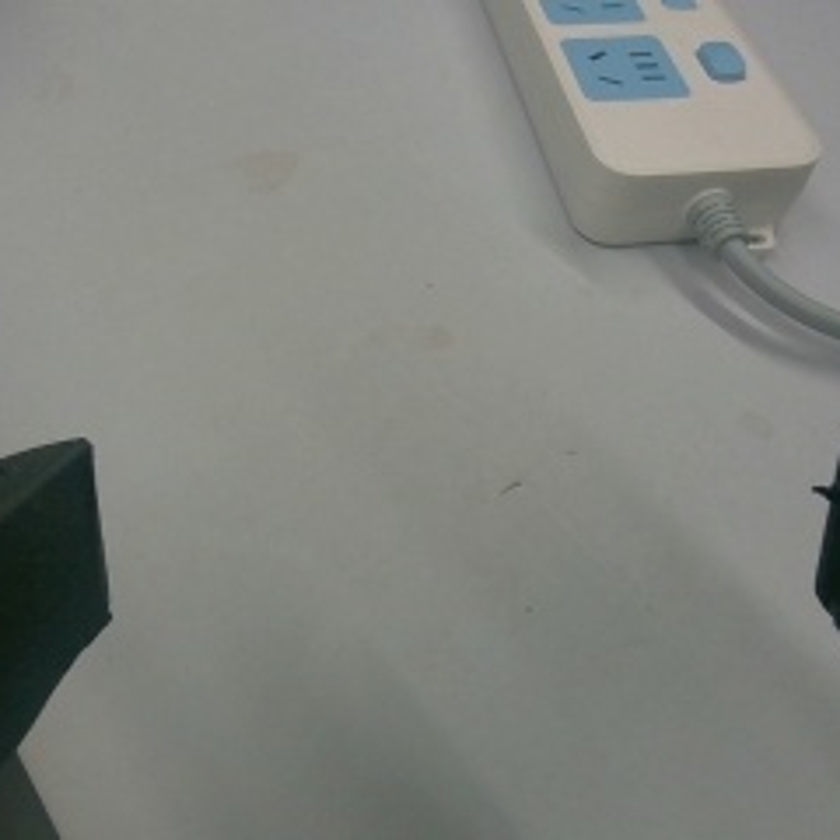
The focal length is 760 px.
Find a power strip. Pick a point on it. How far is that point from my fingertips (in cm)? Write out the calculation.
Where the fingertips would meet: pixel (454, 463), depth ≈ 11.2 cm
Power strip: pixel (666, 117), depth ≈ 22.7 cm
Ahead = object depth - fingertip depth = 22.7 - 11.2 = 11.5 cm
Right of the fingertips ≈ 7.3 cm
Down from the fingertips ≈ -9.7 cm
Straight-line distance = √(ahead² + right² + down²) = √(11.5² + 7.3² + (-9.7)²) = 16.7 cm
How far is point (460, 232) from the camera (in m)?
0.238
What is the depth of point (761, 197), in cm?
22.6
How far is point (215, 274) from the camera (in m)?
0.226
